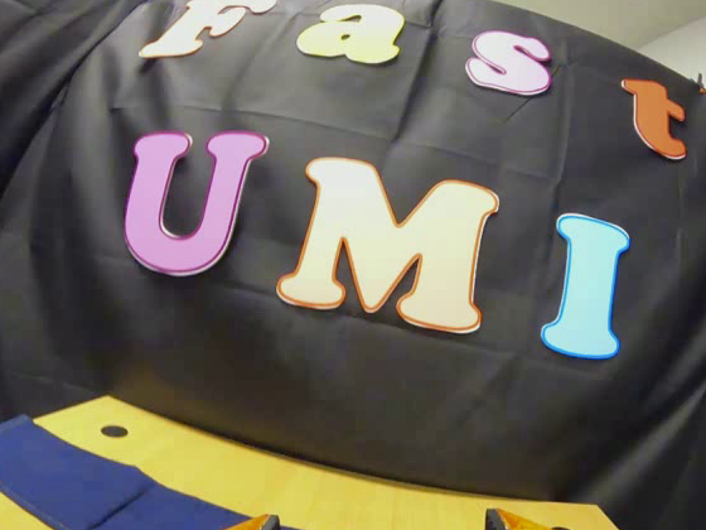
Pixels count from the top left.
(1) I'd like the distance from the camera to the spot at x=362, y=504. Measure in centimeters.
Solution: 52.9
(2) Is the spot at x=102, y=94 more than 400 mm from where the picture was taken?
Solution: yes
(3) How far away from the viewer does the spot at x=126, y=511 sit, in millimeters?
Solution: 353
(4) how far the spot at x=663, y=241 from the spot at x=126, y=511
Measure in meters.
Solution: 1.070
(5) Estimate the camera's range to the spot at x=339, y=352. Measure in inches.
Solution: 25.7
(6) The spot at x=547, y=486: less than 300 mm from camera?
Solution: no
